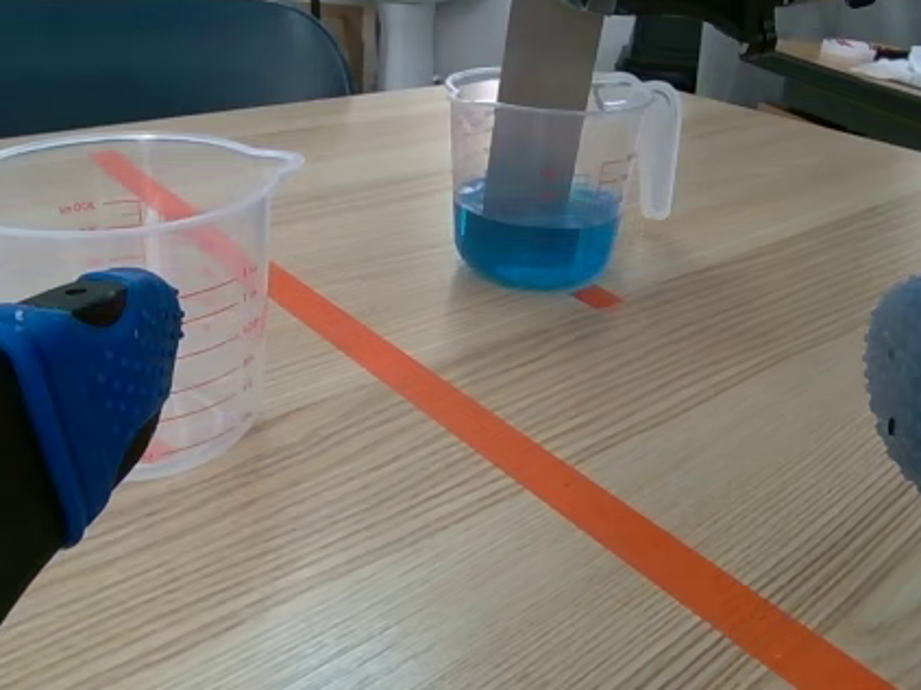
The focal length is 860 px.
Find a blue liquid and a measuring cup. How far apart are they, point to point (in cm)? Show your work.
Blue liquid: at (558, 247), depth ~ 38.2 cm
Measuring cup: at (545, 177), depth ~ 36.3 cm
Gap across the image ~ 2.9 cm
Depth gap = 38.2 - 36.3 = 1.9 cm
Straight-line distance = sqrt(gap across the image**2 + depth gap**2) = sqrt(2.9**2 + 1.9**2) = 3.5 cm
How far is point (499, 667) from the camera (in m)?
0.205
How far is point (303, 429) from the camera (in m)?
0.289
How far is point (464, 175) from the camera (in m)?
0.384
